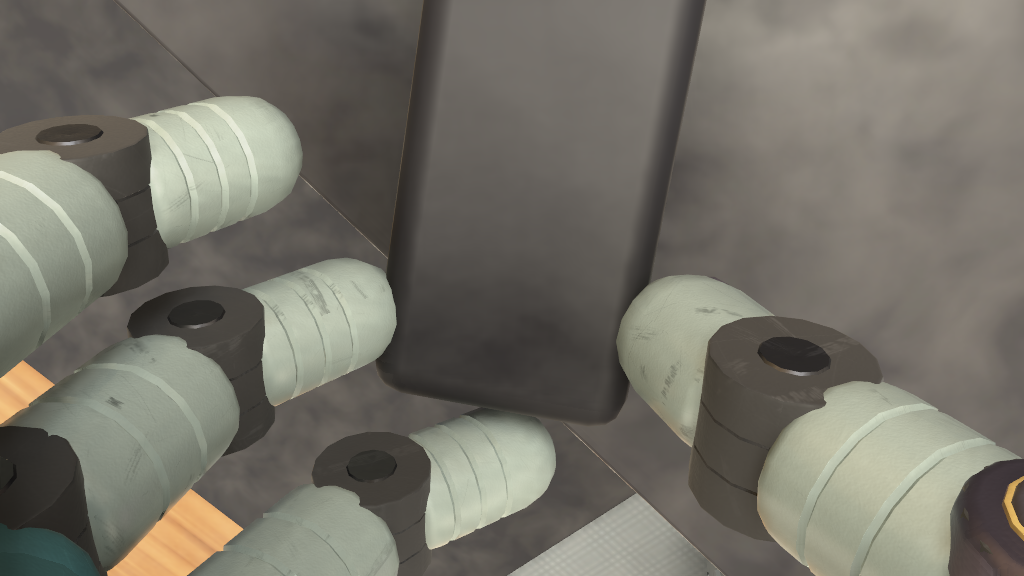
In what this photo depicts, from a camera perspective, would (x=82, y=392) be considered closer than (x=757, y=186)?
Yes

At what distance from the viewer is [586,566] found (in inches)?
34.72

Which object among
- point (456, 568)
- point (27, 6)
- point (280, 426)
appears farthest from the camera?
point (456, 568)

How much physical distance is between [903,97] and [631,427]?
128 mm

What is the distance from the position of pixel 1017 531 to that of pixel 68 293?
14.1 cm

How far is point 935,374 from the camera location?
0.897 ft

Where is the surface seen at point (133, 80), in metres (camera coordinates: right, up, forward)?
(-0.286, 0.157, 0.671)

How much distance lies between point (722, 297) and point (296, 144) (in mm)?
94

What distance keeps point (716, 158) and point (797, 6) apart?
4.4cm

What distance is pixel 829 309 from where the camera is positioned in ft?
0.872

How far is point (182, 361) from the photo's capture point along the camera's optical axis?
0.160 m

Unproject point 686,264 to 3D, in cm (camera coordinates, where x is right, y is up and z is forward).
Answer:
(5.2, 0.7, 26.2)

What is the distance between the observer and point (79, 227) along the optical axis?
0.456 feet

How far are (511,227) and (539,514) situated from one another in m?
0.686

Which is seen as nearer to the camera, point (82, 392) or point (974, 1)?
point (82, 392)

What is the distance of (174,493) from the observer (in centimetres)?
15.3

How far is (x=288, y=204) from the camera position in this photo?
2.327 feet

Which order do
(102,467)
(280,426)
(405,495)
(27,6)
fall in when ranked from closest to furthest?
(102,467) < (405,495) < (27,6) < (280,426)

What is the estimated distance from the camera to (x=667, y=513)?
306 millimetres

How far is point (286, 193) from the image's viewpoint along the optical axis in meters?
0.187

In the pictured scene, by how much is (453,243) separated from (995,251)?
162 millimetres

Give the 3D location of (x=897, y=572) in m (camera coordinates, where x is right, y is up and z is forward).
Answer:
(0.057, -0.042, 0.131)
